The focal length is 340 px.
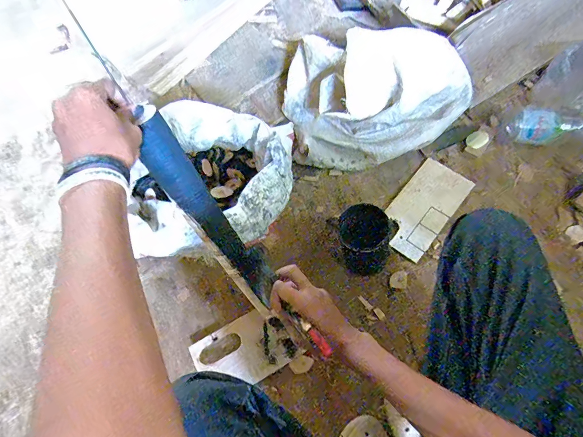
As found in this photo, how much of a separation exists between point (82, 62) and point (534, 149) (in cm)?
138.2

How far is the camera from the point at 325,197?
86.8cm

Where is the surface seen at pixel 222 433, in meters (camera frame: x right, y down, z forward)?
(-0.069, 0.219, 0.352)

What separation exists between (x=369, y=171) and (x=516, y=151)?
37.5cm

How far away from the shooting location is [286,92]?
3.136ft

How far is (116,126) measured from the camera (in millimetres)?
335

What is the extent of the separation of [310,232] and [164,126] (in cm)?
48.3

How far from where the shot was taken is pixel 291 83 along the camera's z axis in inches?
37.35

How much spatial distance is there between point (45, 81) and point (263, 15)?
0.74 m

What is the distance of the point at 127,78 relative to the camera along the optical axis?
1.05 meters

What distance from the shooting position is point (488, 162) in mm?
805

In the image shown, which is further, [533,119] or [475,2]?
[475,2]

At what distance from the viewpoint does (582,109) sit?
0.88 m

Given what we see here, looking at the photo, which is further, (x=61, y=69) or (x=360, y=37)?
(x=61, y=69)

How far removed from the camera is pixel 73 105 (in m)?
0.33

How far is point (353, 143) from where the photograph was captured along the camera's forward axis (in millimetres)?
837

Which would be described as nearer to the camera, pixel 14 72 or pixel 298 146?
pixel 298 146

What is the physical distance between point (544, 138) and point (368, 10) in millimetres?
672

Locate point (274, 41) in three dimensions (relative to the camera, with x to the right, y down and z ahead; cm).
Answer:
(-5.3, -57.0, 110.0)

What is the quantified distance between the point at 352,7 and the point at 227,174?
2.499 ft

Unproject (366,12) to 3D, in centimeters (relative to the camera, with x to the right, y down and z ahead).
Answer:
(24.6, -66.9, 109.0)

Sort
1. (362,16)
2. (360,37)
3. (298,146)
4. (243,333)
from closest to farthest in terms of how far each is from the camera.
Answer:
(243,333)
(360,37)
(298,146)
(362,16)

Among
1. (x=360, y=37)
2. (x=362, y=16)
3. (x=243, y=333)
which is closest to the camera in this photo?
(x=243, y=333)
